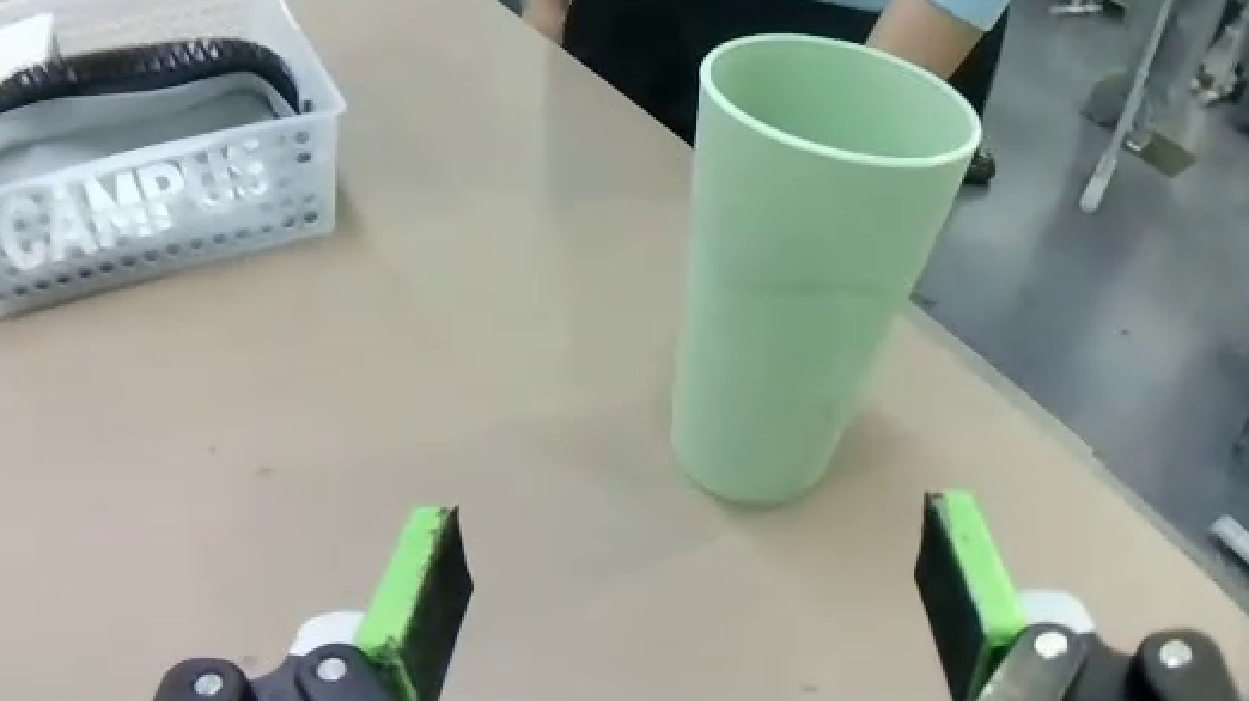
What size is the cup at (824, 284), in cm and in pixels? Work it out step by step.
Physical span ~ 16.5 cm
Opposite edges: (807, 488), (845, 43)
Apparent span = sqrt((845 - 807)**2 + (488 - 43)**2) = 447 px
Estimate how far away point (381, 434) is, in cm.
32.5
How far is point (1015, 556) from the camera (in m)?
0.304
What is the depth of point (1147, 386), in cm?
171.5
